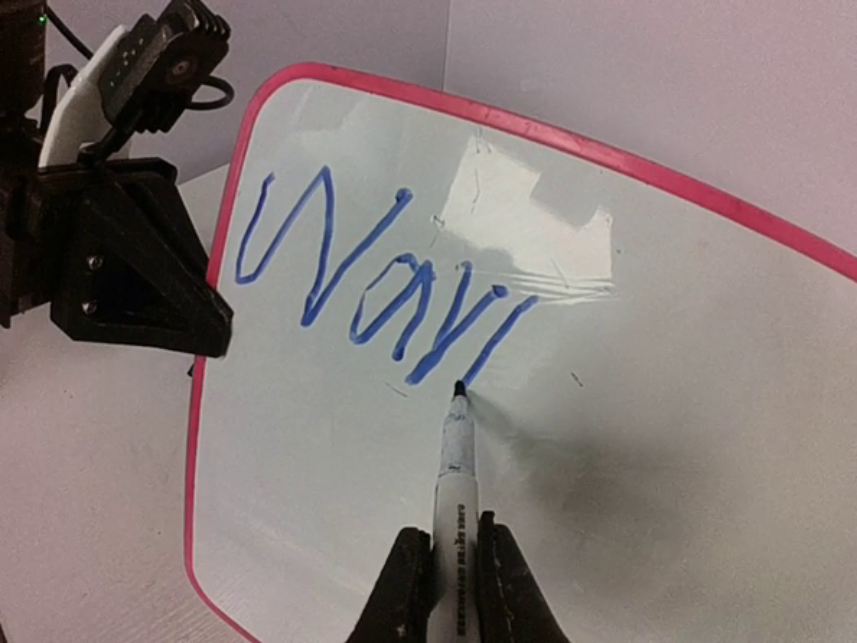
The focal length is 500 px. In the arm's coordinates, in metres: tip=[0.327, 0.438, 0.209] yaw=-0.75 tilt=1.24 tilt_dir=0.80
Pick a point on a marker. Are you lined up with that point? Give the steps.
Marker: pixel (456, 463)
Going straight down, the gripper lands at: (462, 545)
Error right in the image ≈ -0.001 m
Error up in the image ≈ 0.021 m
Image right, in the arm's axes = (cos(yaw), sin(yaw)) = (cos(-0.75), sin(-0.75)) = (0.732, -0.682)
Image up, in the arm's axes = (-sin(yaw), cos(yaw)) = (0.682, 0.732)
Move = error right × image right + error up × image up = -0.001 × (0.732, -0.682) + 0.021 × (0.682, 0.732) = (0.014, 0.016) m
Goal = tip + move = (0.327, 0.438) + (0.014, 0.016) = (0.341, 0.454) m
Distance to move = √(0.014² + 0.016²) = 0.021 m
Lined up (within 0.02 m)? 0.021 ≥ 0.02, so no
